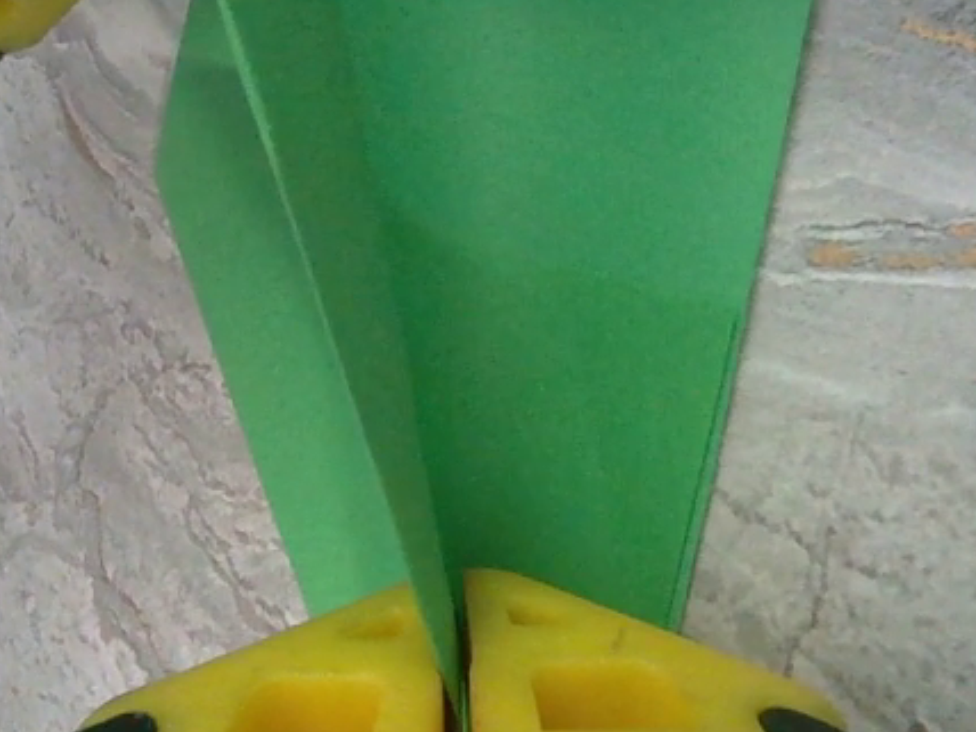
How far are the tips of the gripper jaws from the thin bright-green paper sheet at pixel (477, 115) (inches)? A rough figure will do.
2 inches

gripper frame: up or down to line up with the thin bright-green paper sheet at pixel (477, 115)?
up

